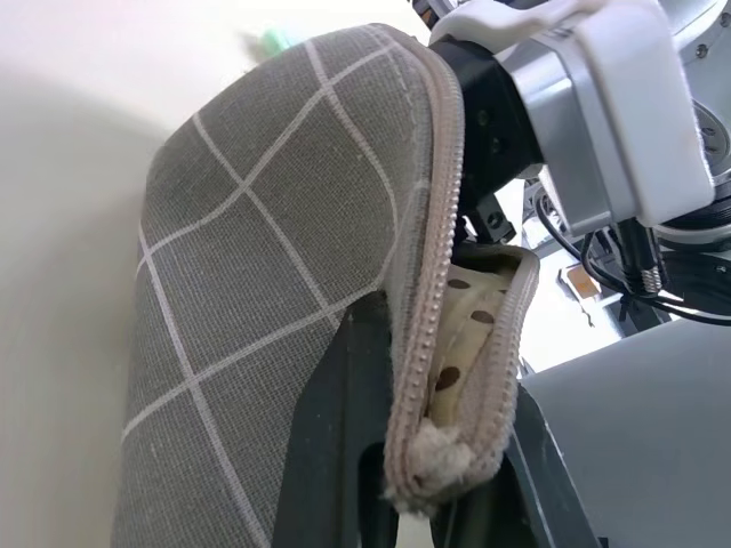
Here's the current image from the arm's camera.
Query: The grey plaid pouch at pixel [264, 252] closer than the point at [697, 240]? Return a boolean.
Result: True
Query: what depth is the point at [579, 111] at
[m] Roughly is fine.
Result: 0.08 meters
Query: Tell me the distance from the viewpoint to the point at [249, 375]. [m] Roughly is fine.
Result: 0.10 meters
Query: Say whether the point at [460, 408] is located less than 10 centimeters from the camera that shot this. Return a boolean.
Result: True
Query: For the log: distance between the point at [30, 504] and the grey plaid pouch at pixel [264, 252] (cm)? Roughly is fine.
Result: 7 centimeters
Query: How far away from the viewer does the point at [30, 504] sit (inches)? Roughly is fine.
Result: 4 inches
